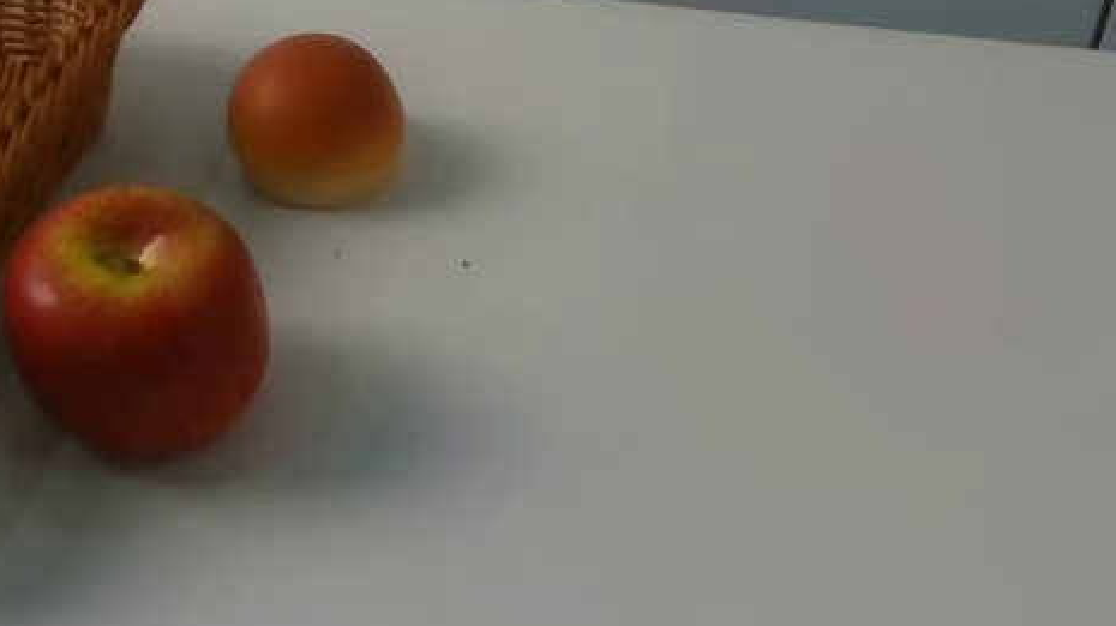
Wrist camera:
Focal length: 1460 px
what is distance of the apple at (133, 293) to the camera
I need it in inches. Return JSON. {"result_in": 17.4}
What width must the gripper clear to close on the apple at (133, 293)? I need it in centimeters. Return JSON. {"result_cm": 7.7}
